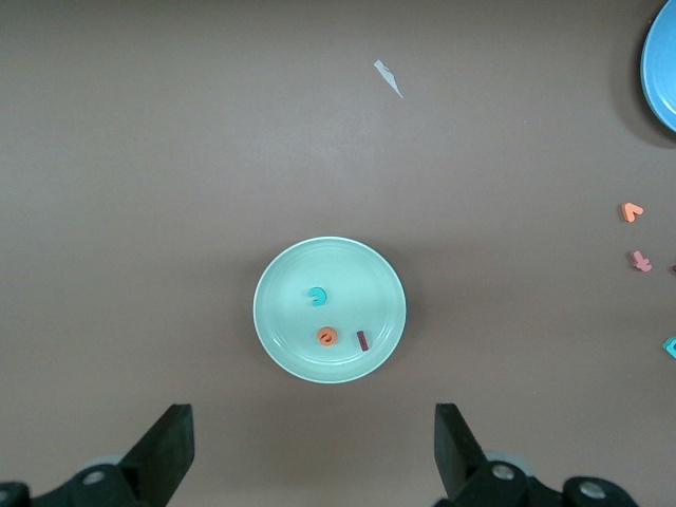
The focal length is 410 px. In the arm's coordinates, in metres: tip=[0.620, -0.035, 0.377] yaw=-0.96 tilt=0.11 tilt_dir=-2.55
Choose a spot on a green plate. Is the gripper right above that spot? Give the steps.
Green plate: at (339, 268)
Spot straight below the gripper: (333, 249)
Offset right in the image ≈ 0.006 m
Offset up in the image ≈ -0.026 m
Image right, in the arm's axes = (cos(yaw), sin(yaw)) = (cos(-0.96), sin(-0.96)) = (0.574, -0.819)
Image up, in the arm's axes = (-sin(yaw), cos(yaw)) = (0.819, 0.574)
Move = offset right × image right + offset up × image up = 0.006 × (0.574, -0.819) + (-0.026) × (0.819, 0.574) = (-0.018, -0.020) m
Goal = tip + move = (0.620, -0.035) + (-0.018, -0.020) = (0.602, -0.055) m
Distance to move = √((-0.018)² + (-0.020)²) = 0.027 m
Lined up (within 0.02 m)? 0.027 ≥ 0.02, so no
